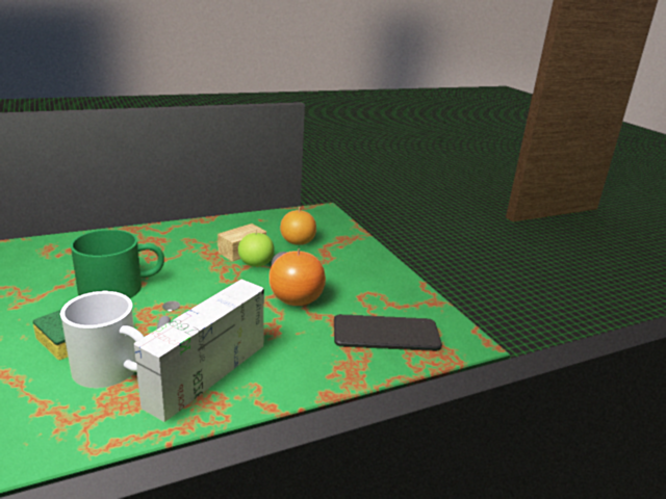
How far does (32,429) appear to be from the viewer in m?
0.608

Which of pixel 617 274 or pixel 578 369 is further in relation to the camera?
pixel 617 274

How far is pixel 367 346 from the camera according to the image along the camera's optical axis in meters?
0.774

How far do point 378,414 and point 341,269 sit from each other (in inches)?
25.45

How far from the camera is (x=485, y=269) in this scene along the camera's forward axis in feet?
8.022

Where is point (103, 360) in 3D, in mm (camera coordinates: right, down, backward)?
(-263, 127, -657)

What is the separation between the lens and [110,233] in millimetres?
875

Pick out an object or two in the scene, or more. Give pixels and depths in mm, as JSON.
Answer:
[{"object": "box", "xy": [199, 348], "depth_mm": 644}, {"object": "mug", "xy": [101, 344], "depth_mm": 648}, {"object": "phone", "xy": [386, 333], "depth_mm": 797}]

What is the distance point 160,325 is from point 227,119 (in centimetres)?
64.5

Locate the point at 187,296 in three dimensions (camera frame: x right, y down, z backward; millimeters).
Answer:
(-219, 71, -864)

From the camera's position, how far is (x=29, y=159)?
1143 millimetres

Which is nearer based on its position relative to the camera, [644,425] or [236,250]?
[644,425]

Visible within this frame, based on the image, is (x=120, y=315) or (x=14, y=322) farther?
(x=14, y=322)

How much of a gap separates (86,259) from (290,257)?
28.3cm

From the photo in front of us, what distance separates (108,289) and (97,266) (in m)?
0.039

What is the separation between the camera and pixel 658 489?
1.773 ft

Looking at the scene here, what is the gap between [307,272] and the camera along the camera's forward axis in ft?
2.691

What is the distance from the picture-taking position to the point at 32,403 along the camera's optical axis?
25.29 inches
